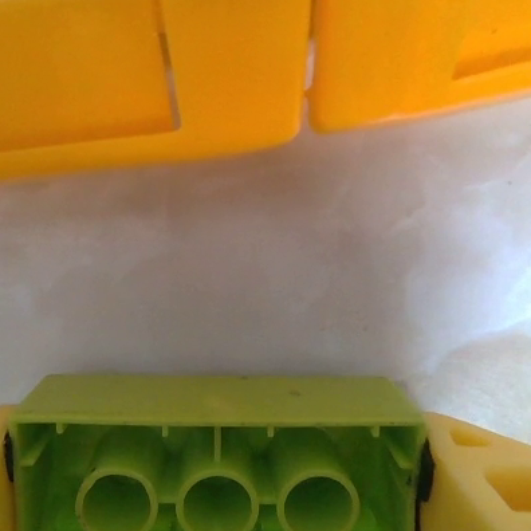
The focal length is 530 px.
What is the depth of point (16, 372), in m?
0.103
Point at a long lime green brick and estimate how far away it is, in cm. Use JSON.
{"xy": [149, 471], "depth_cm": 8.1}
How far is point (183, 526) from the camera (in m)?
0.079
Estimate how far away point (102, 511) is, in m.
0.083
